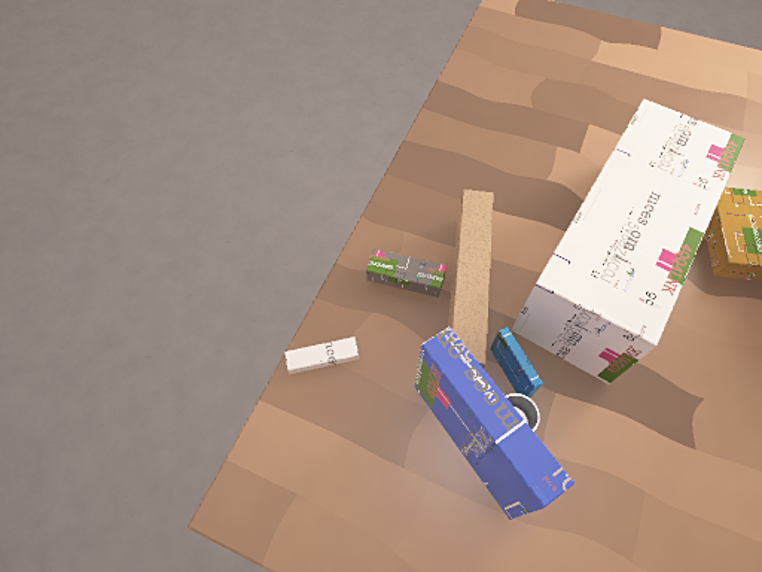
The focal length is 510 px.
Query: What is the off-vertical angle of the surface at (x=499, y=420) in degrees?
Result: 90 deg.
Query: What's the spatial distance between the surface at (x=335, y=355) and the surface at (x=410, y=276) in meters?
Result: 0.10 m.
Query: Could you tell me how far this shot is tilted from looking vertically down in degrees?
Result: 29 deg.
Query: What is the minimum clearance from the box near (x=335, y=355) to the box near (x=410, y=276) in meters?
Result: 0.06 m.
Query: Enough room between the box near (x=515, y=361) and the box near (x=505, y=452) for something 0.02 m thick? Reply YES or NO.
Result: YES.
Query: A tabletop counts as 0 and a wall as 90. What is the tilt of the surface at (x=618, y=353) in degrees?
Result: 90 deg.
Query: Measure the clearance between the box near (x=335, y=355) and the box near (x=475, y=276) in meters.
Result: 0.07 m.
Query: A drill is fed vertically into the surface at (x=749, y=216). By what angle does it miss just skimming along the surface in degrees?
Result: 90 deg.
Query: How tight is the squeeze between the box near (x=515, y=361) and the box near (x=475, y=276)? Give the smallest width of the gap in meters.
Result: 0.01 m.
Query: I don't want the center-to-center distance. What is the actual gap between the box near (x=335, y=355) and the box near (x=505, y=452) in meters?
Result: 0.05 m.
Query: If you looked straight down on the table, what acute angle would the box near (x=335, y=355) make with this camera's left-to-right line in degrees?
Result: 13 deg.
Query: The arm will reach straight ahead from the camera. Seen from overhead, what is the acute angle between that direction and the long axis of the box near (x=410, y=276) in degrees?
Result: 74 deg.
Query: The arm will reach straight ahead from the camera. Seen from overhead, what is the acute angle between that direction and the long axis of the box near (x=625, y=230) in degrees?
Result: 34 deg.
